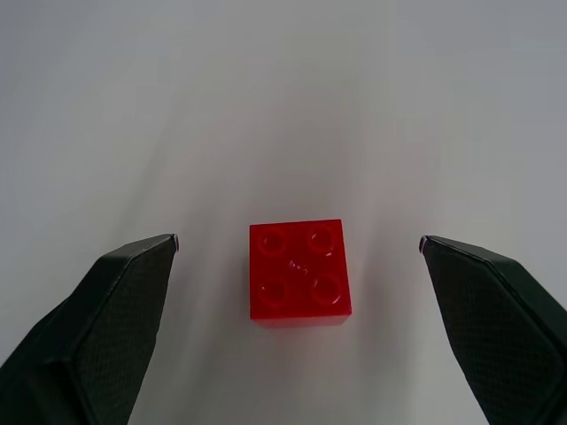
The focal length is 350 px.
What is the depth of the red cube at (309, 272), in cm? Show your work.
Actual size ≈ 2.7 cm
Edge pixels: (250, 277), (346, 270)
Size in the image = sqrt((346 - 250)^2 + (277 - 270)^2) = 96 px
Depth = focal length * actual size / size in the image = 350 * 2.7 / 96 = 9.8 cm
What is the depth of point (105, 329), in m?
0.061
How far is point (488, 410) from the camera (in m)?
0.070
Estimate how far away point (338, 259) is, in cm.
9.9
